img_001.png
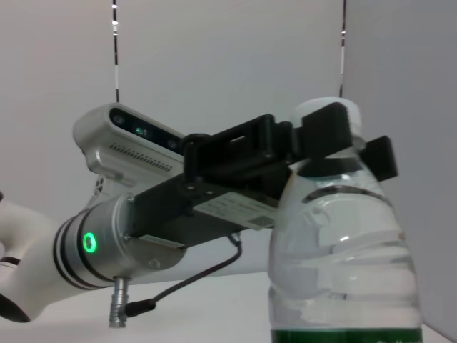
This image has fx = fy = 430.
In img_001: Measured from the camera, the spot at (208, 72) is 73.9 cm away.
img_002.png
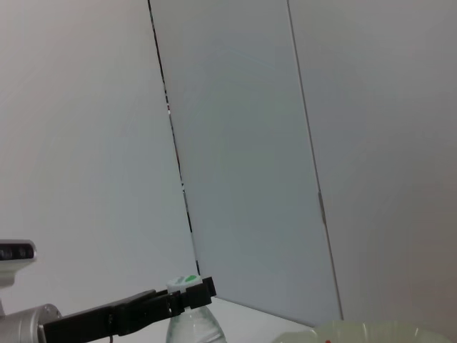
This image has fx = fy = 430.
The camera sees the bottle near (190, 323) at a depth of 38.0 cm.
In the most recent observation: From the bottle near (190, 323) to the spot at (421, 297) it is 29.3 cm.
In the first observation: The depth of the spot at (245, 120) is 76.9 cm.
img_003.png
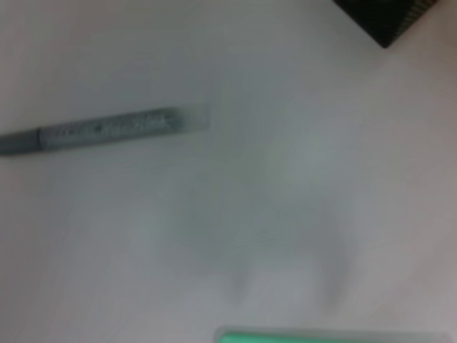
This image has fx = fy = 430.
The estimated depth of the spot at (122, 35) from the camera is 26.7 cm.
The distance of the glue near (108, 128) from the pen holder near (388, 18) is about 16.1 cm.
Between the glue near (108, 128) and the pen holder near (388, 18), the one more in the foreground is the pen holder.
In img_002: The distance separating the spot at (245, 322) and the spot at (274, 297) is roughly 6.5 cm.
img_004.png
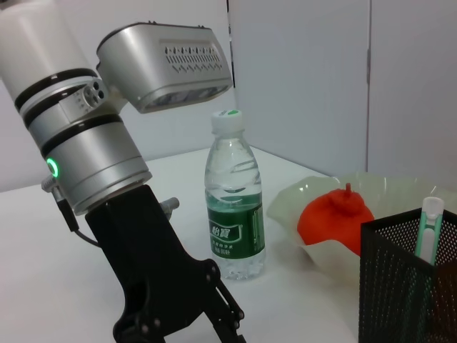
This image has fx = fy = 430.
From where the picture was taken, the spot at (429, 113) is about 55.1 cm away.
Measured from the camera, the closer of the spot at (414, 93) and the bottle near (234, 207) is the bottle near (234, 207).
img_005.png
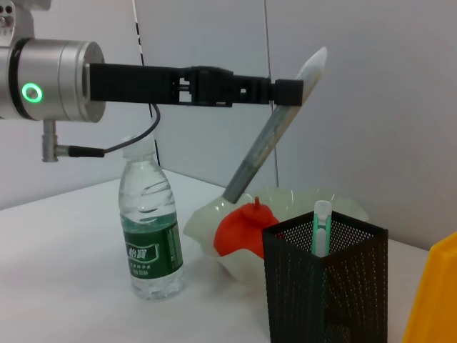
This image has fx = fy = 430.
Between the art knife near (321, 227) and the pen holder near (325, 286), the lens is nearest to the pen holder.
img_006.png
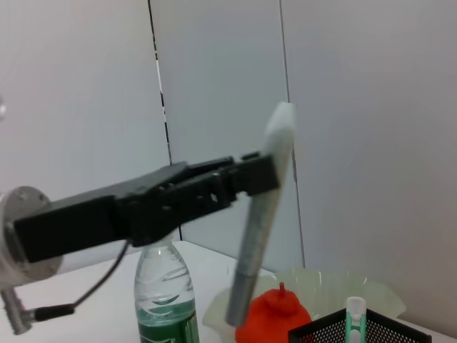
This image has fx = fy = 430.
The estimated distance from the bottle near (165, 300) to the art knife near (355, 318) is 17.9 cm.
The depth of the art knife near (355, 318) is 34.1 cm.
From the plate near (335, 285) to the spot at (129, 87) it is 60.2 cm.
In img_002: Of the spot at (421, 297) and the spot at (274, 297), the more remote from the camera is the spot at (274, 297).
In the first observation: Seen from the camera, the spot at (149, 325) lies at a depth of 59.9 cm.
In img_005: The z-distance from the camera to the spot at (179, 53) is 84.9 cm.
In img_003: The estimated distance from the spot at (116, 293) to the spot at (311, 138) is 14.4 cm.
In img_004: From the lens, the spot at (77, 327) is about 41.5 cm away.
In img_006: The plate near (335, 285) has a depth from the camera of 56.4 cm.
